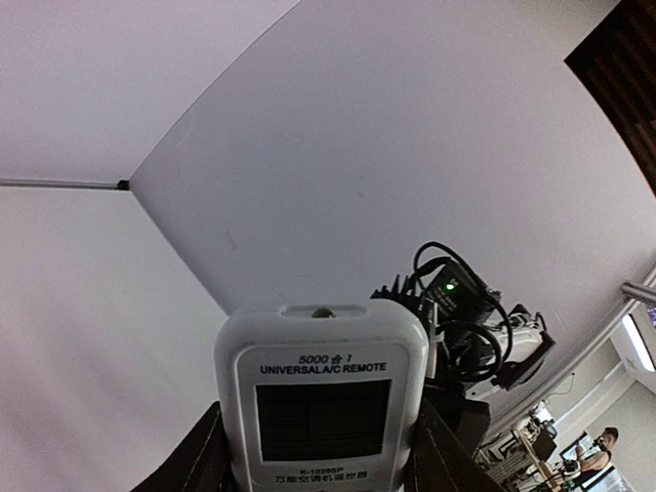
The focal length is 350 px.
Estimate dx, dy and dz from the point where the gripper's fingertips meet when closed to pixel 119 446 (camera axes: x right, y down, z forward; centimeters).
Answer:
(-23.3, 18.8, 22.1)

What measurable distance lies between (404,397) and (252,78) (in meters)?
0.77

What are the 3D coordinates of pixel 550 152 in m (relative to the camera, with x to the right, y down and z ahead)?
(0.499, -0.190, 0.618)

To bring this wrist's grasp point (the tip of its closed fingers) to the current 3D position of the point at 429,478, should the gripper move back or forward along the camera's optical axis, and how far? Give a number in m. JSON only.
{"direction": "back", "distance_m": 0.023}

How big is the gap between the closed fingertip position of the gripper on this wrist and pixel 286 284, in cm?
65.2

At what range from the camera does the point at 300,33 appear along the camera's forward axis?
2.249ft

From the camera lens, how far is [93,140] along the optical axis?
1.889 feet

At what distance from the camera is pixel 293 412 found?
7.8 cm

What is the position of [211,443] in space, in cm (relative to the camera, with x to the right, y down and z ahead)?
(-2.6, 4.9, 7.1)

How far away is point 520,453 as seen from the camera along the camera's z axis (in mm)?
2216

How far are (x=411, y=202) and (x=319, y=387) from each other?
2.118 ft

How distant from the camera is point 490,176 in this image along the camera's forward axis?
0.65m

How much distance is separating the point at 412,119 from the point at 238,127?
0.37 m

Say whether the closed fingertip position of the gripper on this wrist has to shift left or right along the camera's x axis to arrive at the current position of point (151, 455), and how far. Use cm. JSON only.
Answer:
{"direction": "left", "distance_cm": 20.5}

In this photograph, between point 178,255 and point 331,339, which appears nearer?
point 331,339

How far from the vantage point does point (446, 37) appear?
0.63 meters

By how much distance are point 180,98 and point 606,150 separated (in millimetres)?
973

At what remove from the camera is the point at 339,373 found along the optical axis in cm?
7.8

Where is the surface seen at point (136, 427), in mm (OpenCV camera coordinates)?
(-228, 235, 355)

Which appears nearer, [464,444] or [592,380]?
[464,444]

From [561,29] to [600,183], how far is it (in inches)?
14.80

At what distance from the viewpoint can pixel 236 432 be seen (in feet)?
0.26

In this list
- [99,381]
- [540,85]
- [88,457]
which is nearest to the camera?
[88,457]

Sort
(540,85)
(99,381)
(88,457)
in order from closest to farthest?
(88,457)
(99,381)
(540,85)

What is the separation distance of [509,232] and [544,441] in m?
2.79

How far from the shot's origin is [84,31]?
36.5 centimetres

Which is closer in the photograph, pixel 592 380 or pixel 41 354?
pixel 41 354
